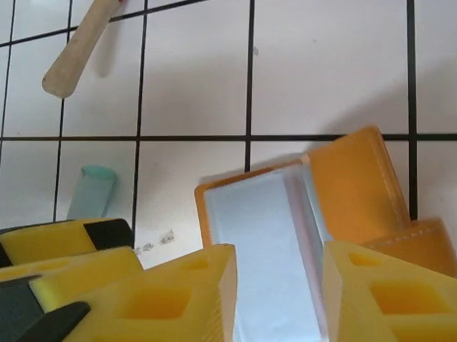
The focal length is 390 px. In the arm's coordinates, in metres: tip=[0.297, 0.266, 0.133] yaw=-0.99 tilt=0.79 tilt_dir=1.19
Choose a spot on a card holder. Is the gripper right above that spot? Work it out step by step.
Card holder: at (263, 243)
Going straight down, the gripper lands at: (393, 220)
Offset right in the picture ≈ -0.073 m
Offset up in the picture ≈ -0.015 m
Picture right, in the arm's axes = (cos(yaw), sin(yaw)) = (cos(-0.99), sin(-0.99)) = (0.549, -0.836)
Picture up, in the arm's axes = (-sin(yaw), cos(yaw)) = (0.836, 0.549)
Move = offset right * picture right + offset up * picture up = -0.073 * (0.549, -0.836) + (-0.015) * (0.836, 0.549) = (-0.053, 0.053) m
Goal = tip + move = (0.297, 0.266) + (-0.053, 0.053) = (0.244, 0.319) m
Length of the move = sqrt((-0.053)^2 + 0.053^2) = 0.075 m
Lined up (within 0.02 m)? 0.075 >= 0.02, so no
